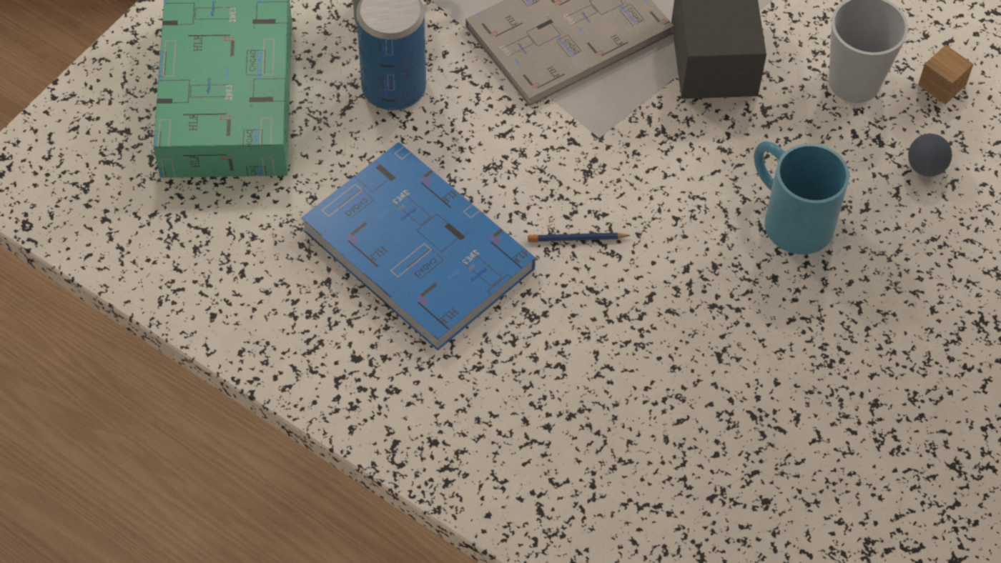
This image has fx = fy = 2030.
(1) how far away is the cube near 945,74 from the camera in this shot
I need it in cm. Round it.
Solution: 204 centimetres
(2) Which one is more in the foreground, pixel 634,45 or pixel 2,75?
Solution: pixel 634,45
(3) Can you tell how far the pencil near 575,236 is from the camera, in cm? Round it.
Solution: 196 centimetres
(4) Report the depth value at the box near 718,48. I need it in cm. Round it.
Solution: 201 centimetres
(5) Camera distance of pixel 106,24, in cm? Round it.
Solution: 324 centimetres
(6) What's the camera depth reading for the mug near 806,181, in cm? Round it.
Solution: 197 centimetres
